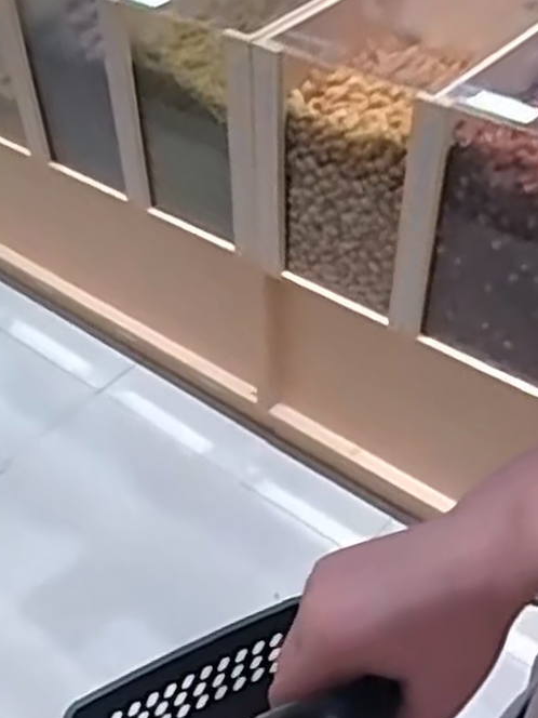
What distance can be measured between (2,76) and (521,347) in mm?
1502

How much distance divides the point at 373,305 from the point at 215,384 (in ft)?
2.079

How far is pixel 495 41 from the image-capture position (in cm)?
180.7

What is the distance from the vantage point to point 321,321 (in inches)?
70.76

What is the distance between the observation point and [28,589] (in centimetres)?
184.0

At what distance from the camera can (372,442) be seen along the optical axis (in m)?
1.892

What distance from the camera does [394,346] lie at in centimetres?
165.7

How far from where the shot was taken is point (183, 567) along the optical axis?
191.9 centimetres

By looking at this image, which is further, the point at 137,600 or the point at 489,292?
the point at 137,600

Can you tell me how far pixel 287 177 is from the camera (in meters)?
1.643

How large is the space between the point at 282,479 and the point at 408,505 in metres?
0.318

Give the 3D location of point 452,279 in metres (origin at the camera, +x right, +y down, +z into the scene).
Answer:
(0.294, -0.118, 1.469)

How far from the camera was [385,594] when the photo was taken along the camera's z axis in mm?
369

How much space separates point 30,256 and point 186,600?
1.120 m

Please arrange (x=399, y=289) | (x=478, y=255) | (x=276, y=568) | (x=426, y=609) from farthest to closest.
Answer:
(x=276, y=568)
(x=399, y=289)
(x=478, y=255)
(x=426, y=609)

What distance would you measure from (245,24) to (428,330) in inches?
31.05

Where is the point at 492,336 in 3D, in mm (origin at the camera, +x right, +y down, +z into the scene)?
(366, -26, 1481)

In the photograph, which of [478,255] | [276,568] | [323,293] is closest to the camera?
[478,255]

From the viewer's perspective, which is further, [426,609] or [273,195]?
[273,195]

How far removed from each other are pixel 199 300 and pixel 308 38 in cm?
60.6

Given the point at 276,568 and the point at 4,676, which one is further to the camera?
the point at 276,568

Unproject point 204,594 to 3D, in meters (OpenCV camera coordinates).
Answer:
(-0.145, 0.531, 1.873)

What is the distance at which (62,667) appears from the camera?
1.730 metres
